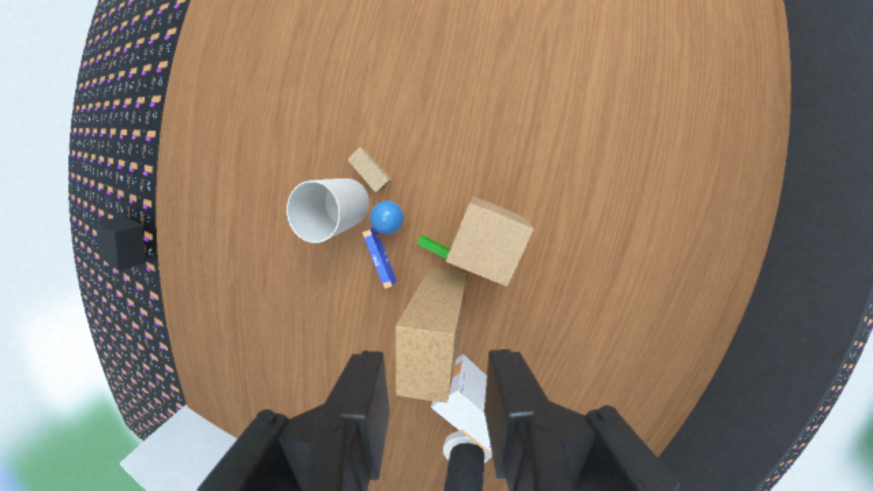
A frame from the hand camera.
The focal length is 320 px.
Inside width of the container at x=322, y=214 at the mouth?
about 7.0cm

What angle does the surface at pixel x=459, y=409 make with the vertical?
about 90 deg

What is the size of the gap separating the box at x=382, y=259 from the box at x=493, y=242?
about 9.6cm

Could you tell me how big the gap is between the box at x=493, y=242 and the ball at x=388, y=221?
about 7.1cm

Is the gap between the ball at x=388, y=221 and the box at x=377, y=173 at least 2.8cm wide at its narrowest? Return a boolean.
false

